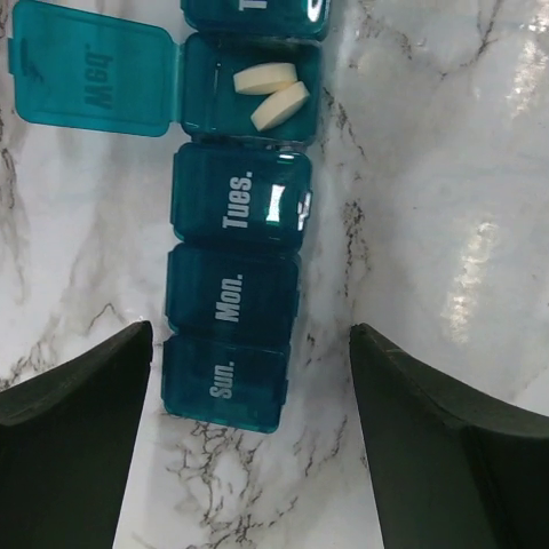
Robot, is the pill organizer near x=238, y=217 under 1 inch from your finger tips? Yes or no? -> no
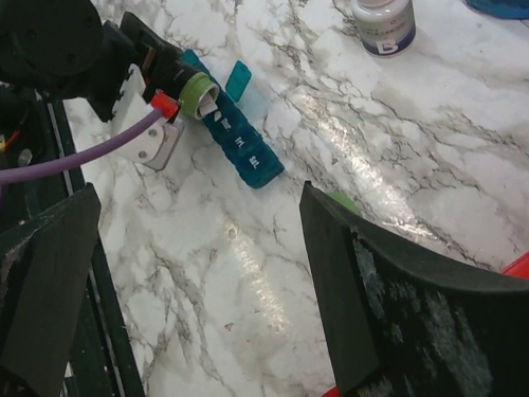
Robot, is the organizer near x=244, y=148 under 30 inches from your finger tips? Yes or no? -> yes
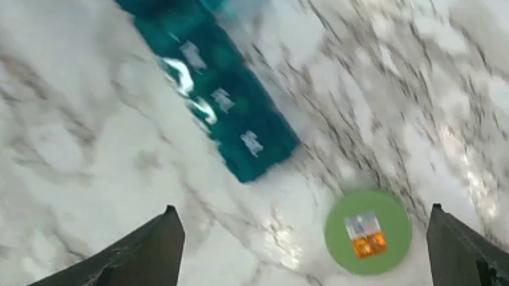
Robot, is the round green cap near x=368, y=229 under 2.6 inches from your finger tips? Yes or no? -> no
